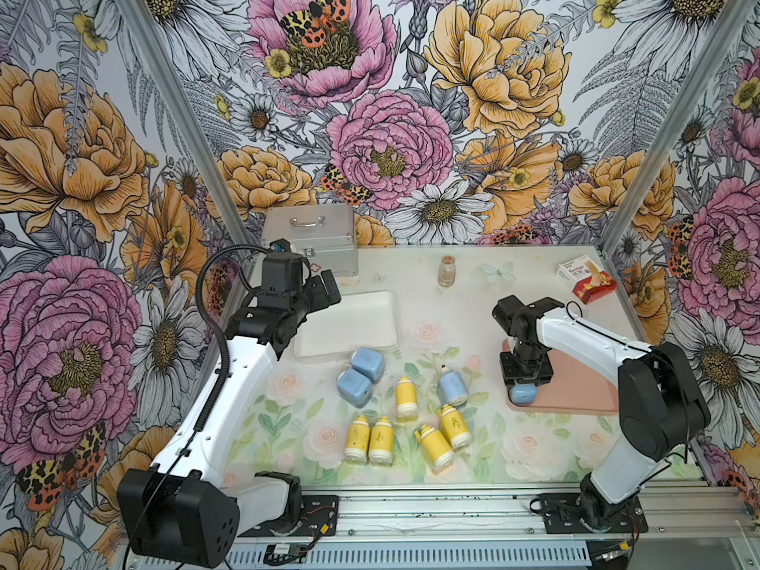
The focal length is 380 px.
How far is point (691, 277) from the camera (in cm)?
90.9
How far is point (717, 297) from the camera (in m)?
0.83
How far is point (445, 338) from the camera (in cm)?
102.2
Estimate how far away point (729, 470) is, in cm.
80.6
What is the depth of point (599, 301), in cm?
109.7
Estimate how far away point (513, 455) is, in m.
0.83
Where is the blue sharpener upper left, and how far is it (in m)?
(369, 364), 0.891 m
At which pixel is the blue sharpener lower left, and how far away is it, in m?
(356, 389), 0.848 m
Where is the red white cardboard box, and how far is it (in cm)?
(586, 280), 109.7 cm
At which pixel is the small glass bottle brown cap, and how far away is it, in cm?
(446, 272), 113.0 cm
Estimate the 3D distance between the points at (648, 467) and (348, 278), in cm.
85.8
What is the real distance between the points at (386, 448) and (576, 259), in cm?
78.2
